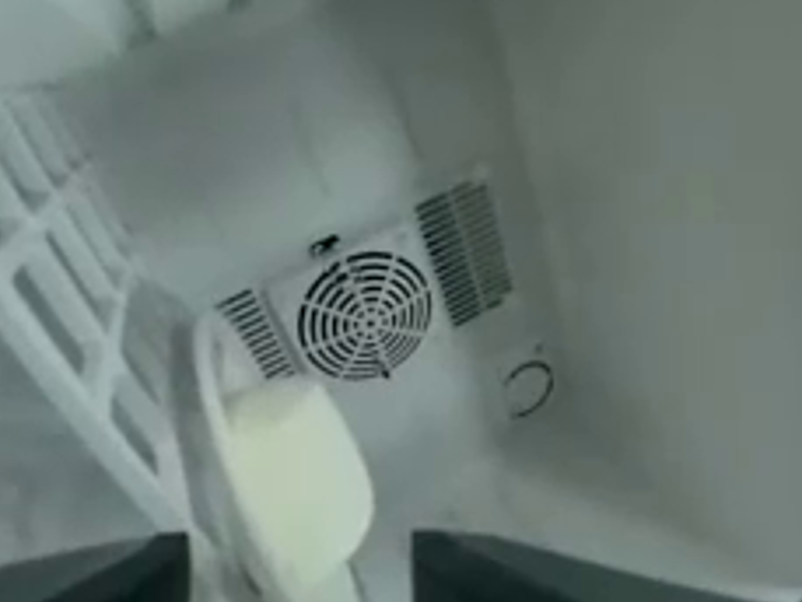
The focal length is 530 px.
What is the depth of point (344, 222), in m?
0.28
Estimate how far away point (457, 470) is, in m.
0.37
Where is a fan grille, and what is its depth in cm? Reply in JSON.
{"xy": [365, 313], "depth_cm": 29.6}
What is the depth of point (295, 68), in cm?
24.4
